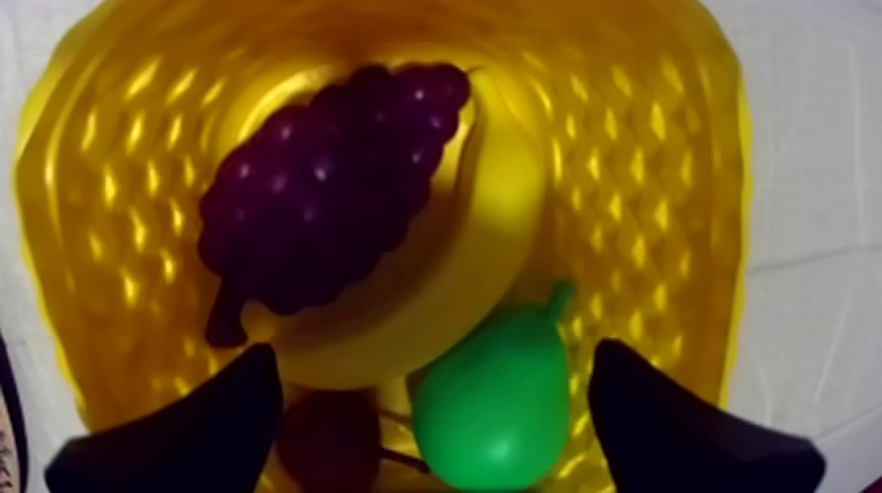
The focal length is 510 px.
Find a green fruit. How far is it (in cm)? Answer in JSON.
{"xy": [491, 399], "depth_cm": 16.5}
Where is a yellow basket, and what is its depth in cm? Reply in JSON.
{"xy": [169, 67], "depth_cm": 11.7}
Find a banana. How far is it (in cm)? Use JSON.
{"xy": [387, 345], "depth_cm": 18.6}
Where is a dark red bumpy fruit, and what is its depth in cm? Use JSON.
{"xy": [316, 196], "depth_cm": 15.3}
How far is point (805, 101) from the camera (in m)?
0.234
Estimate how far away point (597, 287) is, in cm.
19.5
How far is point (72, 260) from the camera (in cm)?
9.8
